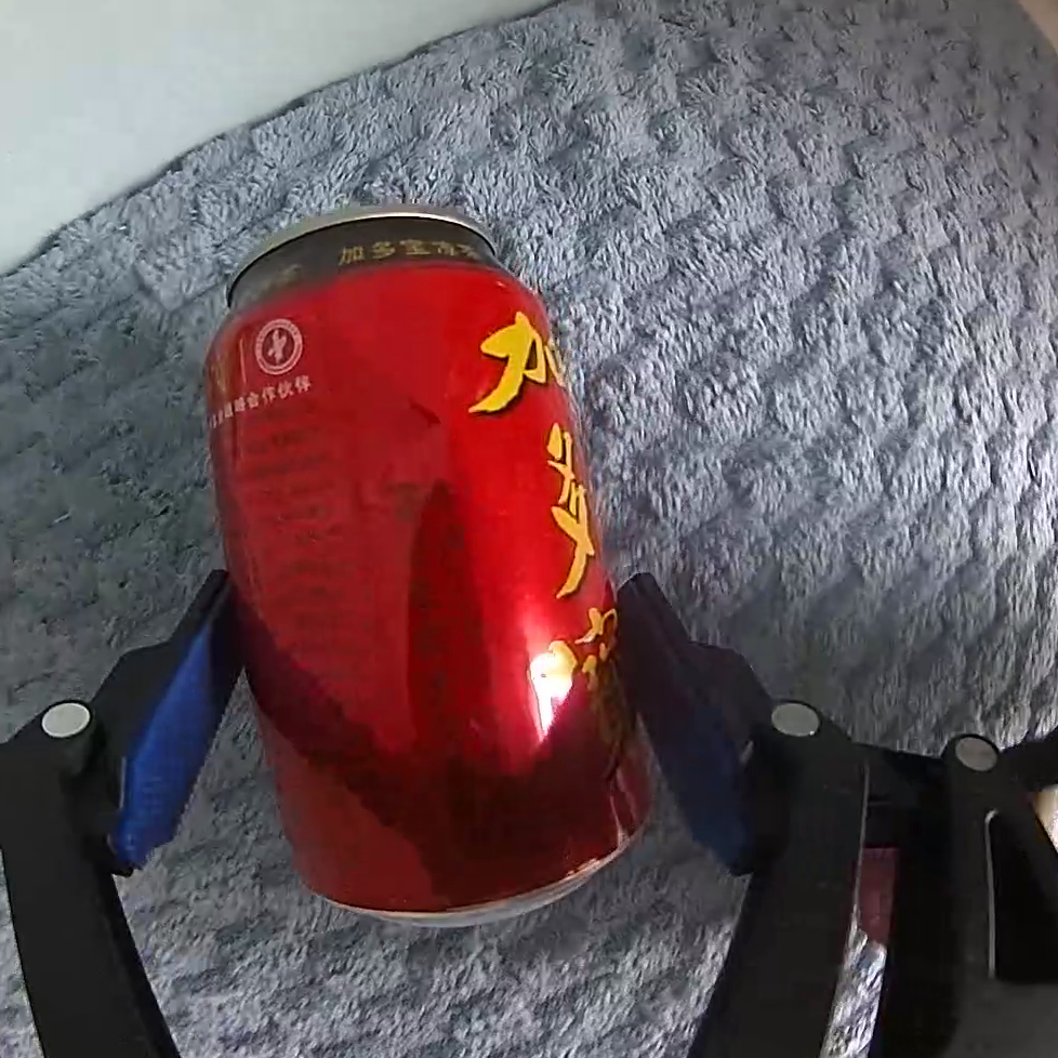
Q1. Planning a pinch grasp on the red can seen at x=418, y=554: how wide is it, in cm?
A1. 5 centimeters

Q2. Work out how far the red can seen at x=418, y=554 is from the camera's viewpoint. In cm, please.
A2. 8 centimeters

